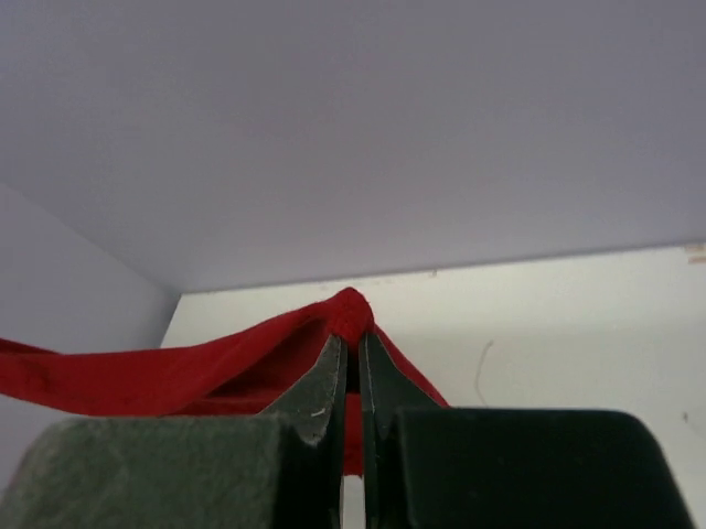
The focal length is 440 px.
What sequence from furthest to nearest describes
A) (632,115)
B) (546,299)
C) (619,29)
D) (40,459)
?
(546,299) > (632,115) > (619,29) > (40,459)

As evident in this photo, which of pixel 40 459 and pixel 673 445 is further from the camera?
pixel 673 445

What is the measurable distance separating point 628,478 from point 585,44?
51.5 cm

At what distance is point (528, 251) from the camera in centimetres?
74.8

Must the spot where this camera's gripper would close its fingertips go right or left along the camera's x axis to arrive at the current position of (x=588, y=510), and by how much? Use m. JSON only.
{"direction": "right", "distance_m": 0.018}

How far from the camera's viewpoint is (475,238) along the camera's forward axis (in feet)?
2.409

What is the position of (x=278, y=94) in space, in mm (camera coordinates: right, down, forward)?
(-93, -218, 538)

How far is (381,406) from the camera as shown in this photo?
0.081 metres

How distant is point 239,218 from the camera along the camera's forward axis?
0.781 m

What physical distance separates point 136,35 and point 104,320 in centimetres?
64.7

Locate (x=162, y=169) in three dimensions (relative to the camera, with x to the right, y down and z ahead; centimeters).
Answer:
(-30.5, -15.9, 69.1)

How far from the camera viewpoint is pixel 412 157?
0.598 meters

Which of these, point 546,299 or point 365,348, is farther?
point 546,299

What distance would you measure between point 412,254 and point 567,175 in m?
0.304

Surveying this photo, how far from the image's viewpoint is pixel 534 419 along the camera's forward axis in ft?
0.109

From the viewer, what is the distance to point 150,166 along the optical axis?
69.3 centimetres

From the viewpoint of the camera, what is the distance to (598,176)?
1.898ft

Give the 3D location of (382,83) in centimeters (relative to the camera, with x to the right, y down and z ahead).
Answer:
(3.5, -21.7, 50.4)

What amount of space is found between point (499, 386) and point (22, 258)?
0.874m

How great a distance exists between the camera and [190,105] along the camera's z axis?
57.1 centimetres

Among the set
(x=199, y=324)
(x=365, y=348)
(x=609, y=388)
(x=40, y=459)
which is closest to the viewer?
(x=40, y=459)

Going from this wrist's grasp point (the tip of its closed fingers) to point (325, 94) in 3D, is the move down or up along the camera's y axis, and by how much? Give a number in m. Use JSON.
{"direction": "up", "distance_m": 0.237}

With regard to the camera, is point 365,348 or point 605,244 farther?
point 605,244

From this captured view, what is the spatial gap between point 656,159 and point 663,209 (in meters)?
0.112

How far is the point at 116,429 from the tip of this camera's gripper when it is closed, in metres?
0.117

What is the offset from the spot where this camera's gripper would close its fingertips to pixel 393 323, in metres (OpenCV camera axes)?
(0.075, 0.077, 0.635)
